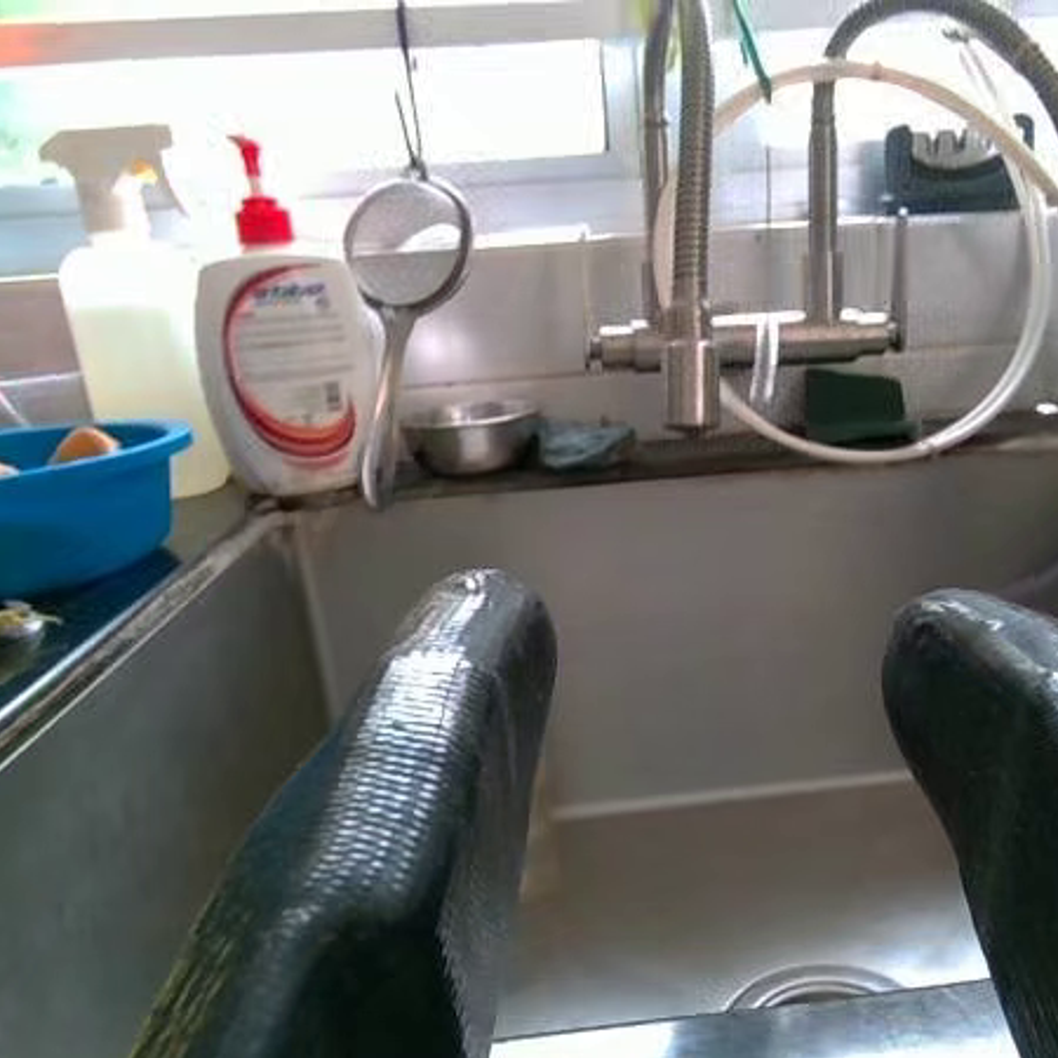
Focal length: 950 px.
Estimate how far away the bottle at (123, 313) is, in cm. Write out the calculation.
Actual size ~ 6.8 cm
Endpoints: (68, 323), (191, 303)
Size in the image = sqrt((191 - 68)**2 + (323 - 303)**2) = 125 px
Distance from the camera = focal length * actual size / size in the image = 950 * 6.8 / 125 = 51.7 cm
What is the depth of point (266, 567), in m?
0.49
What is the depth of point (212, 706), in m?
0.40
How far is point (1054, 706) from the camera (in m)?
0.07
